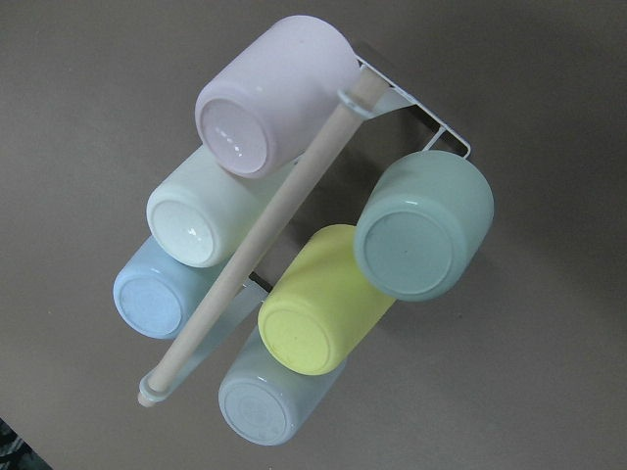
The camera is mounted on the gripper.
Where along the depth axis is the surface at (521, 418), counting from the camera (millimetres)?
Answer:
Close to 401mm.
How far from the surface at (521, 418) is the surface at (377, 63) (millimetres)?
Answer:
I'd say 328mm.
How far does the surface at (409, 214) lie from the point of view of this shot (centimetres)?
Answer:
Roughly 21.8cm from the viewpoint.
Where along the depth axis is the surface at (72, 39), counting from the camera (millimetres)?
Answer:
Estimated at 437mm.
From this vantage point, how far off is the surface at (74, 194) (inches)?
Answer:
Close to 19.3in.
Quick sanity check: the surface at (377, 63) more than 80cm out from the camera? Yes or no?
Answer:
no
